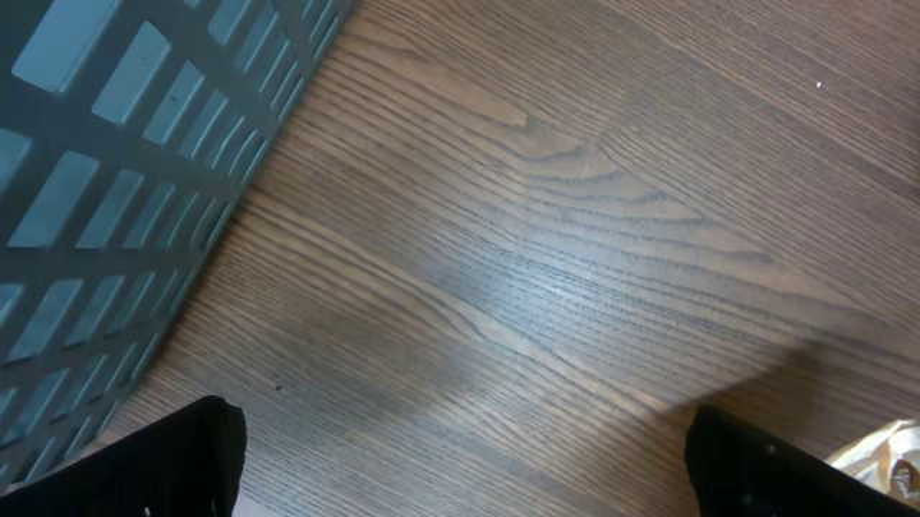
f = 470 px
Tell me whether the jaws would still fall short of the grey slatted basket at pixel (x=151, y=85) once pushed 5 inches along their axis. Format: JSON
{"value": false}
Find the gripper displacement, left-right and up-down in the camera view, that aligns it with the grey slatted basket at pixel (x=151, y=85). Give it in inches. Format: JSON Use signs: + is right and down.
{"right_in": -3.4, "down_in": -2.3}
